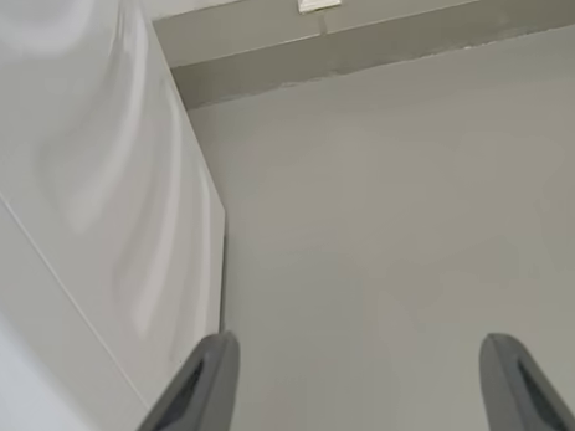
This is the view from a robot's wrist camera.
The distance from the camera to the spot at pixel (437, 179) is 0.806 m.
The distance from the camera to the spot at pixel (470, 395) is 0.530 m.
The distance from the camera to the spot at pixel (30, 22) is 0.394 m.
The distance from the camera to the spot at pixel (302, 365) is 0.609 m.
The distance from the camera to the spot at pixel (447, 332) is 0.596 m.
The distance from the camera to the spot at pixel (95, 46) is 0.499 m.
